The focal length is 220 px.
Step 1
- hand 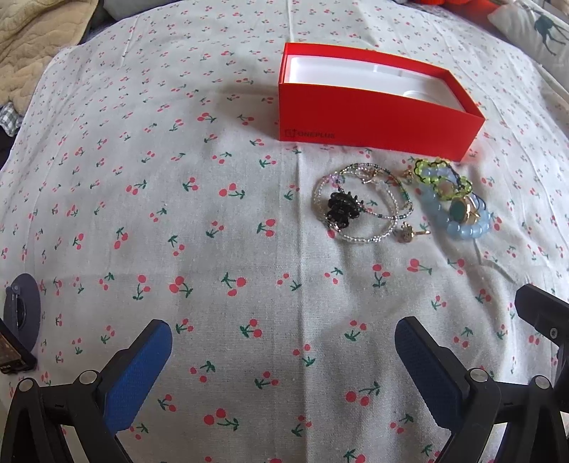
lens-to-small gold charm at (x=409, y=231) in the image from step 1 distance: 169 millimeters
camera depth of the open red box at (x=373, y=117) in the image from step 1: 181 millimeters
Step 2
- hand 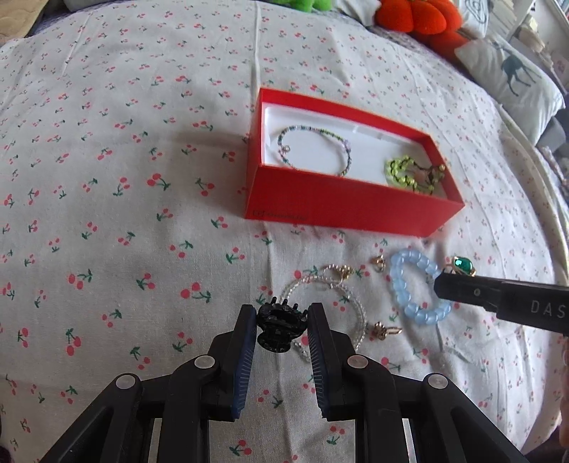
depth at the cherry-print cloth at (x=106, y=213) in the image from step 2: 155 millimeters
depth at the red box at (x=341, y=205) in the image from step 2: 180 millimeters
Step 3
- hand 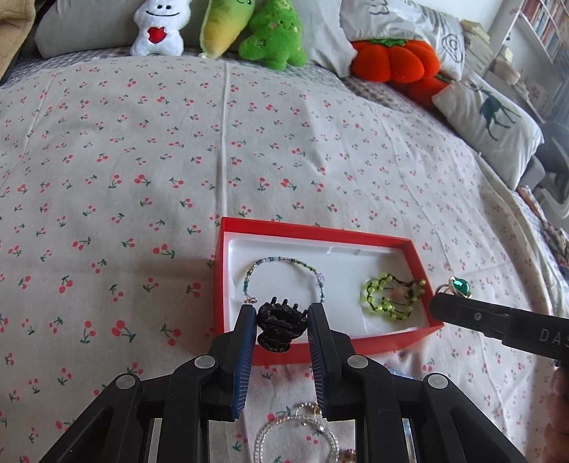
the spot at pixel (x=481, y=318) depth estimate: 118 millimeters
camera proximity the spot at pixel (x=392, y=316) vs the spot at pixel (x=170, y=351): the spot at pixel (x=170, y=351)
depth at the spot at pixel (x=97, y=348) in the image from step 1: 132 millimeters
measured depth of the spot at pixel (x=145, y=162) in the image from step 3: 248 millimeters
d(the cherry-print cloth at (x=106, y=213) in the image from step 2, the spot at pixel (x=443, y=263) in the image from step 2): 290 millimeters
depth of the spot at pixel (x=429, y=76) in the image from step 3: 639 millimeters
